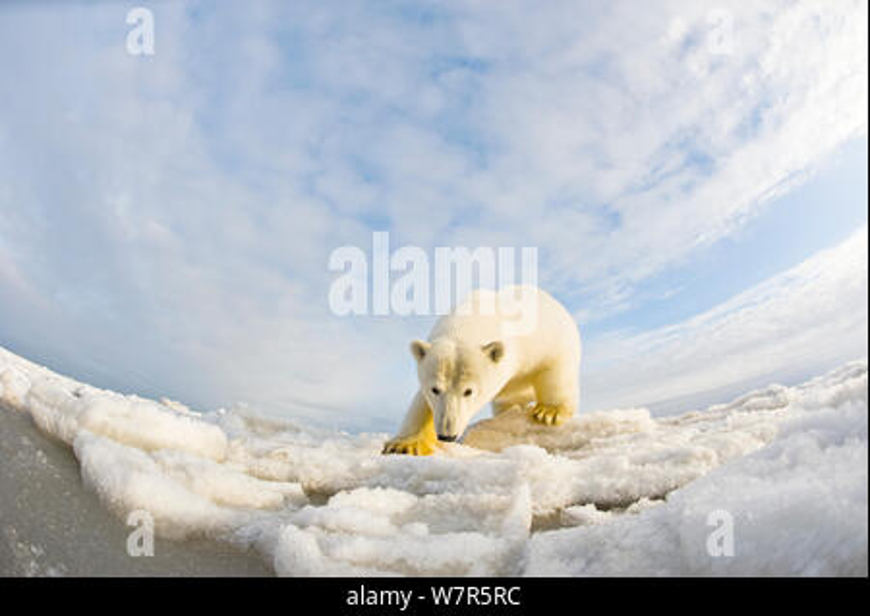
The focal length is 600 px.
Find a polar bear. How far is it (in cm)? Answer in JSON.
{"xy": [492, 365], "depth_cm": 338.9}
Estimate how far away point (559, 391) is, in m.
4.068
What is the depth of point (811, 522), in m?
1.185
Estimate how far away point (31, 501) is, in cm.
152.8
